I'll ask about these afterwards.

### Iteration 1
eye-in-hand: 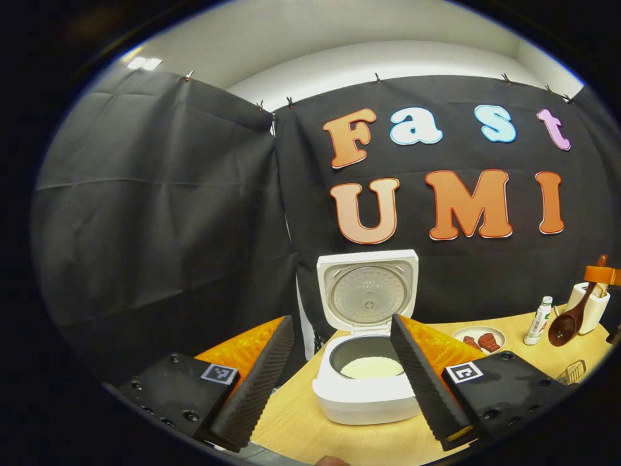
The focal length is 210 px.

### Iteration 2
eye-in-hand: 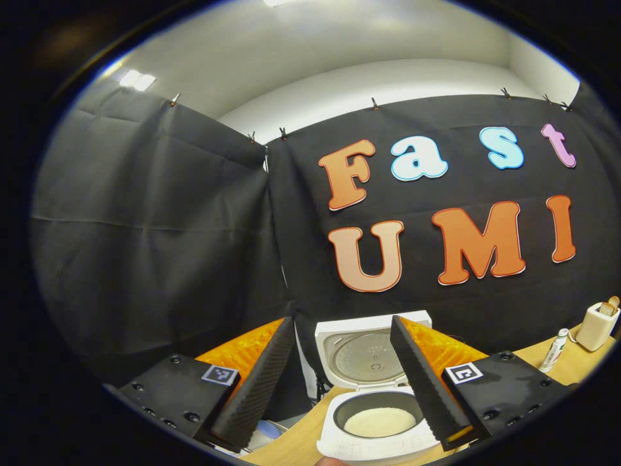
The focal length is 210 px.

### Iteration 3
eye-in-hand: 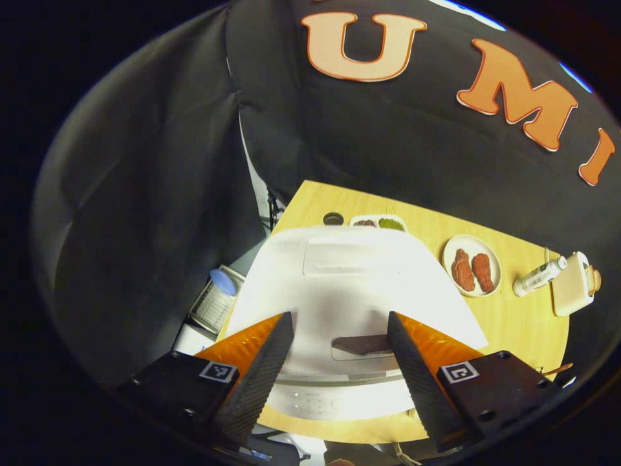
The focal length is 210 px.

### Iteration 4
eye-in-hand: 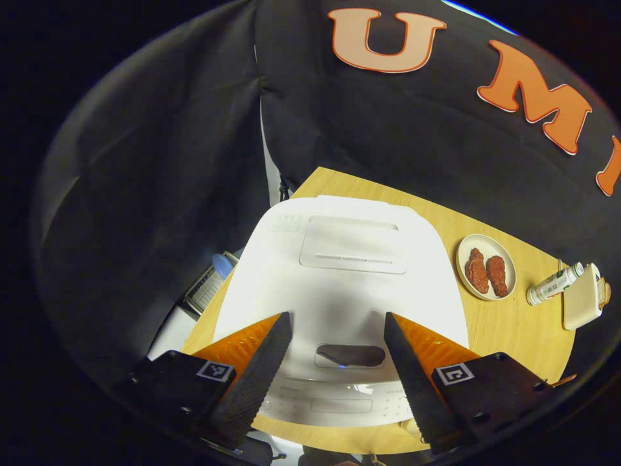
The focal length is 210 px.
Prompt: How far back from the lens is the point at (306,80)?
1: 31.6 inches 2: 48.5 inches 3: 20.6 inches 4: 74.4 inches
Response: 3: 20.6 inches

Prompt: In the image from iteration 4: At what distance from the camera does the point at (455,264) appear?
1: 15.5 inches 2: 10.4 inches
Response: 1: 15.5 inches

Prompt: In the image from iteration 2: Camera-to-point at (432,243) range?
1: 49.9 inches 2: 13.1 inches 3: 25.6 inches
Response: 3: 25.6 inches

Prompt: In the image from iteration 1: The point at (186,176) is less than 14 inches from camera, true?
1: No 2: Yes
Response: 1: No

